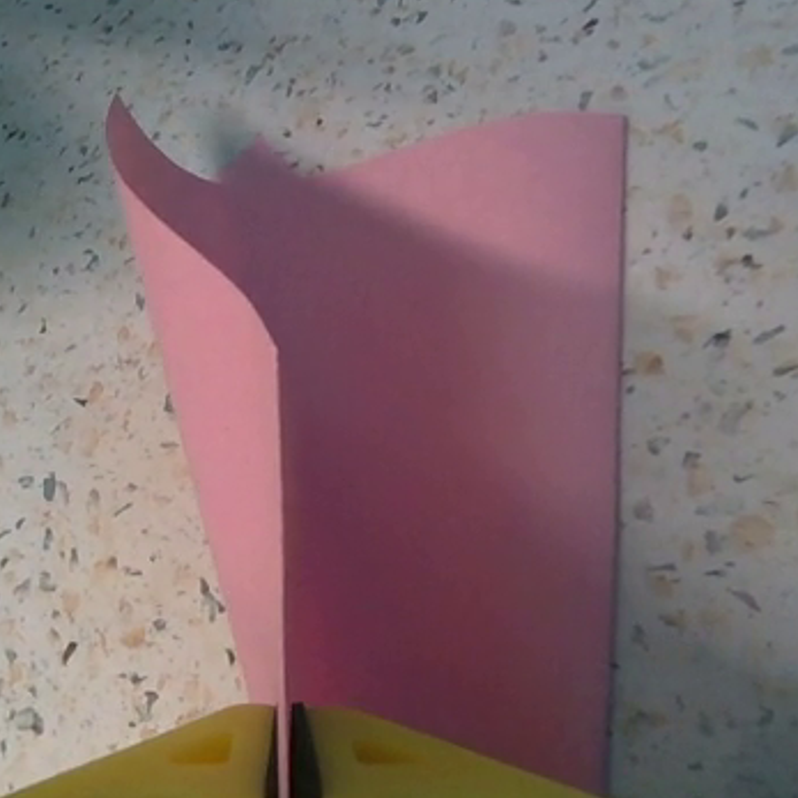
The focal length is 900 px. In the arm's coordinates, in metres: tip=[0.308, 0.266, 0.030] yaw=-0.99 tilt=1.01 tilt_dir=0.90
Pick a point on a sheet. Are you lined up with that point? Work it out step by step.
Sheet: pixel (461, 431)
Going straight down, the gripper lands at: (373, 769)
Gap right in the picture ≈ 0.015 m
Gap up in the picture ≈ 0.043 m
Picture right, in the arm's axes = (cos(yaw), sin(yaw)) = (cos(-0.99), sin(-0.99)) = (0.549, -0.836)
Picture up, in the arm's axes = (-sin(yaw), cos(yaw)) = (0.836, 0.549)
Move = gap right × picture right + gap up × picture up = 0.015 × (0.549, -0.836) + 0.043 × (0.836, 0.549) = (0.044, 0.011) m
Goal = tip + move = (0.308, 0.266) + (0.044, 0.011) = (0.352, 0.277) m
Distance to move = √(0.044² + 0.011²) = 0.045 m
Lined up (within 0.02 m)? 0.045 ≥ 0.02, so no
